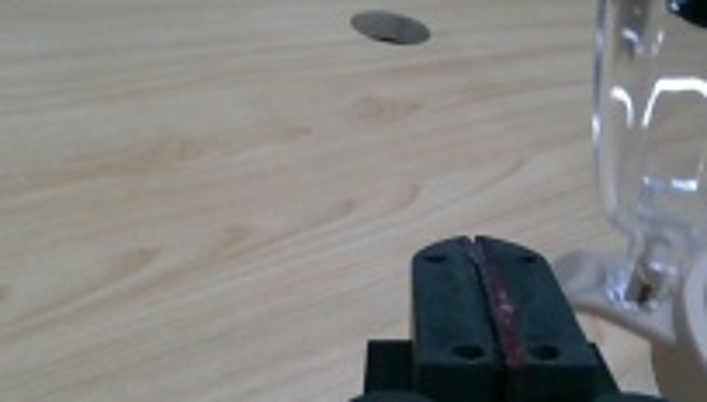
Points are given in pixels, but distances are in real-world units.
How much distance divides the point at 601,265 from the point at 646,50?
50mm

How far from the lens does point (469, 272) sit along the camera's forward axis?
0.353 ft

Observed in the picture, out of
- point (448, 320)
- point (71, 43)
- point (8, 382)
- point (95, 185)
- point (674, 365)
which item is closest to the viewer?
point (448, 320)

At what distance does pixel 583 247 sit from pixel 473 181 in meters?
0.058

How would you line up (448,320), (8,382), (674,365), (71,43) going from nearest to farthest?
(448,320), (674,365), (8,382), (71,43)

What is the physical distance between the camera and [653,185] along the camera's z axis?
0.127 meters

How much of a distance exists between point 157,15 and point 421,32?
0.506 feet

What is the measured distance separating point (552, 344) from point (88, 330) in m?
0.187

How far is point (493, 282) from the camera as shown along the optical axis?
0.101 meters

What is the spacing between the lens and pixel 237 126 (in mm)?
348

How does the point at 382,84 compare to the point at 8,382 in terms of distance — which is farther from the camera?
the point at 382,84

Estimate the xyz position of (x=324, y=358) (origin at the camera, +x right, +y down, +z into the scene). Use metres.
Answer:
(-0.009, 0.051, 0.239)

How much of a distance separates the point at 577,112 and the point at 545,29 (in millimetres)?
115

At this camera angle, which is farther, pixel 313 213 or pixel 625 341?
pixel 313 213

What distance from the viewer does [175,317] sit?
0.803 ft

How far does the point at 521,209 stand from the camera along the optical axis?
0.326m

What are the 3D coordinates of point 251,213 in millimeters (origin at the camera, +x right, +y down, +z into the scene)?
(-39, 5, 297)

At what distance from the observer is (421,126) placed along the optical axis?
373 millimetres

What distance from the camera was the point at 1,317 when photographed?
23.5cm

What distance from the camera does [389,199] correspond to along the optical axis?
318 mm

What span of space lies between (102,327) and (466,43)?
30.6 cm

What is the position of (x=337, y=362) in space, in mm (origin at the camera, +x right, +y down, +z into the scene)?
(-5, 52, 238)

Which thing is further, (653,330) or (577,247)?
(577,247)
